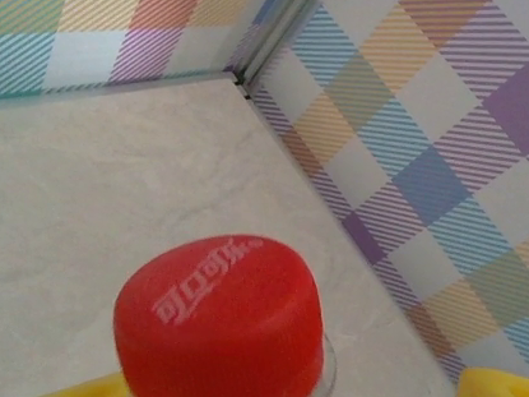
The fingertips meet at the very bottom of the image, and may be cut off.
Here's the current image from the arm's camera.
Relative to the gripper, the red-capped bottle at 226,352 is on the left.
